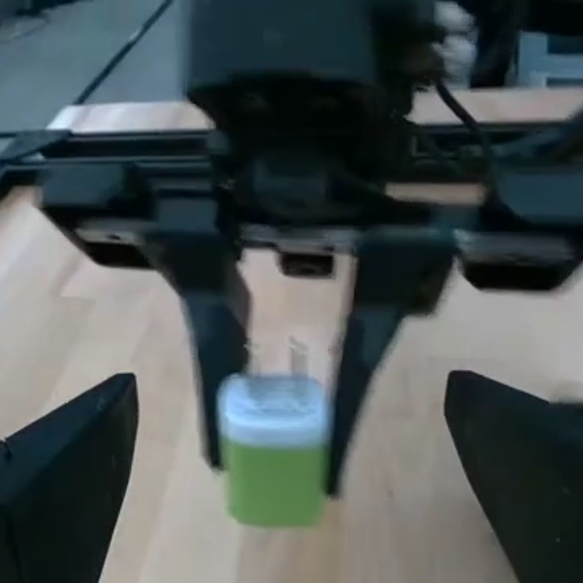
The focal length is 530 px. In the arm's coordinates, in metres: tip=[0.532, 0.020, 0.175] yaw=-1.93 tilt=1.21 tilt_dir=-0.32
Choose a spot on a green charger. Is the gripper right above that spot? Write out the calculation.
Green charger: pixel (275, 411)
Spot straight below the gripper: (301, 521)
Gap right in the picture ≈ -0.005 m
Gap up in the picture ≈ 0.018 m
Picture right, in the arm's axes = (cos(yaw), sin(yaw)) = (cos(-1.93), sin(-1.93)) = (-0.352, -0.936)
Picture up, in the arm's axes = (-sin(yaw), cos(yaw)) = (0.936, -0.352)
Move = gap right × picture right + gap up × picture up = -0.005 × (-0.352, -0.936) + 0.018 × (0.936, -0.352) = (0.019, -0.002) m
New position = tip + move = (0.532, 0.020) + (0.019, -0.002) = (0.551, 0.018) m
Length of the move = √(0.019² + (-0.002)²) = 0.019 m
Lined up (within 0.02 m)? 0.019 < 0.02, so yes
